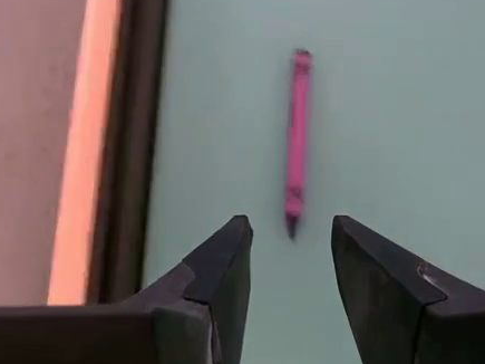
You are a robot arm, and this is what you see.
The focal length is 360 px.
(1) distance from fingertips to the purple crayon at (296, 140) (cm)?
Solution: 8 cm
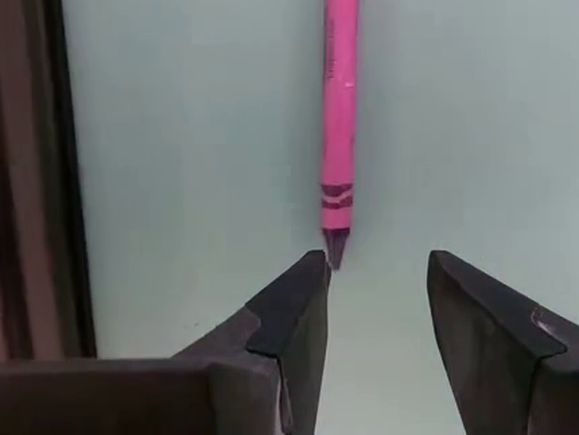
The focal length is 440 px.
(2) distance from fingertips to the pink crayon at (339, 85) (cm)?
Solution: 5 cm
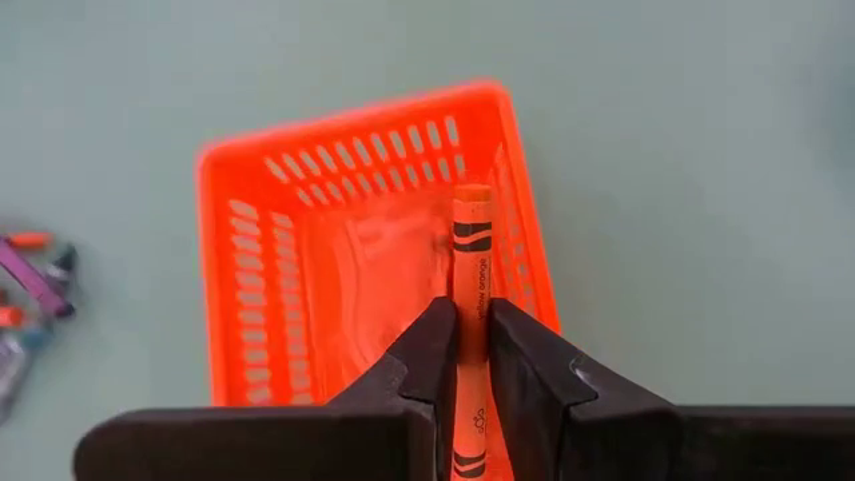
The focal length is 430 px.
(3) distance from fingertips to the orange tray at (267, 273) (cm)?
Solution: 10 cm
